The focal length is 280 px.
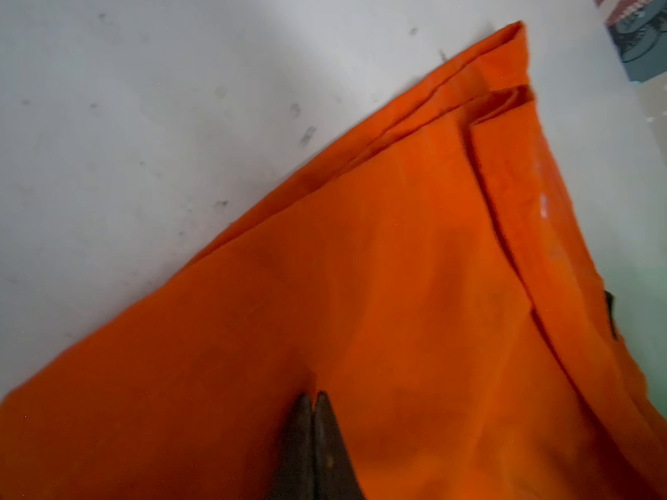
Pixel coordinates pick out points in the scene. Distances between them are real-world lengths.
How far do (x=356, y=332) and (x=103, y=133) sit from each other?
0.344ft

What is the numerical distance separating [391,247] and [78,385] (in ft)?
0.367

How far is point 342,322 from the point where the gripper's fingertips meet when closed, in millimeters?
29

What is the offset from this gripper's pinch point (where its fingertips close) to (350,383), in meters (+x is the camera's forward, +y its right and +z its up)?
(0.016, 0.015, 0.001)

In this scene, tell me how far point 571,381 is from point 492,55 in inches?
7.75

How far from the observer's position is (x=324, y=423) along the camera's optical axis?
78 millimetres

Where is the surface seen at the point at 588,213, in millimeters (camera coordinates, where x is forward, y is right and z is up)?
(261, 219, 29)

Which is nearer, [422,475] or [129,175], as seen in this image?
[129,175]

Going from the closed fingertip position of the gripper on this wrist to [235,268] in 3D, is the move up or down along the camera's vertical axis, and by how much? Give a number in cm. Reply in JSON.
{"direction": "up", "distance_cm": 4.3}

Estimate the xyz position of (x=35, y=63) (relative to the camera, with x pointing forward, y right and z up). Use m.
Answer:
(0.069, -0.081, 0.048)

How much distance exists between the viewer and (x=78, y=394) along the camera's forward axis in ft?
0.229

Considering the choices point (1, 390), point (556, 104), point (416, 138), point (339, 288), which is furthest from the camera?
point (556, 104)

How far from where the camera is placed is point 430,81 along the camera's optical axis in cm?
15.2

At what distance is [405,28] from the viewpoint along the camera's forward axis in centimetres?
14.9

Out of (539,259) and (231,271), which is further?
(539,259)

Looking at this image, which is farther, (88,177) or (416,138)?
(416,138)

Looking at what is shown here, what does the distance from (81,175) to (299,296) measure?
2.91 inches

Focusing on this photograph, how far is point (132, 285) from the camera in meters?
0.079

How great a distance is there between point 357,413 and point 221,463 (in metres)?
0.051

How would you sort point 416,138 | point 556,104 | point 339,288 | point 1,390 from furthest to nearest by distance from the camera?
point 556,104
point 416,138
point 339,288
point 1,390

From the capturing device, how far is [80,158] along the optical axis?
0.241 ft

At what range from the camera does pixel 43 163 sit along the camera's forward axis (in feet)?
0.226

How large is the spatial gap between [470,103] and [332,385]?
0.157 metres

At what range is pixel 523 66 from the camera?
0.613ft

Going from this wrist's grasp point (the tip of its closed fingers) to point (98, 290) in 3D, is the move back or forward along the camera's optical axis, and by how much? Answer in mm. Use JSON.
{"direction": "back", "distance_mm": 21}

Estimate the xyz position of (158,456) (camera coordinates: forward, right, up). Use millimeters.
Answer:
(78, -50, -56)

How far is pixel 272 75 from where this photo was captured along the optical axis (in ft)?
0.351
